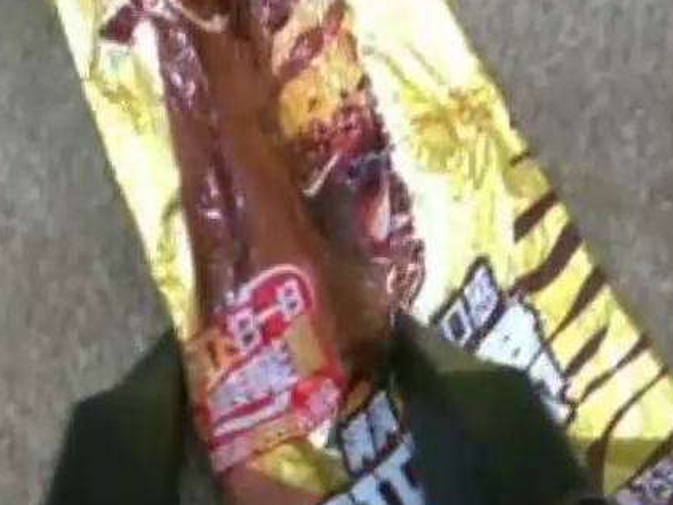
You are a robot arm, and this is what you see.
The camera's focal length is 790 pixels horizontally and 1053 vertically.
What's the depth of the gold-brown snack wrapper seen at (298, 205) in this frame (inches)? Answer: It's 5.1 inches away.
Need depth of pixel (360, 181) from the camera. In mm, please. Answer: About 133 millimeters from the camera.
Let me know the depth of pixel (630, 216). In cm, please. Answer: It's roughly 14.5 centimeters from the lens.
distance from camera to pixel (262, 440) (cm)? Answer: Depth: 11.8 centimeters.
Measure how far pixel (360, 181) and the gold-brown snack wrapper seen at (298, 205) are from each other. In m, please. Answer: Straight line: 0.011 meters.
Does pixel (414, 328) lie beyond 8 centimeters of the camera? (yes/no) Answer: Yes.
